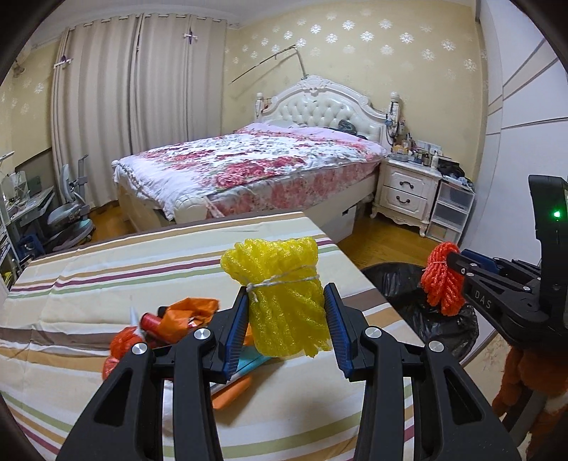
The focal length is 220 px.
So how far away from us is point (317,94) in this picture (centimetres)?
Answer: 206 centimetres
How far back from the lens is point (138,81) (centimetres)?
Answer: 164 centimetres
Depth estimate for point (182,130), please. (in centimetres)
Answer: 246 centimetres
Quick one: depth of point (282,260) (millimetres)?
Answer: 110 millimetres
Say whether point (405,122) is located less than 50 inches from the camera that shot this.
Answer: Nope
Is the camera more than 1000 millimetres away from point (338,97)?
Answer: Yep
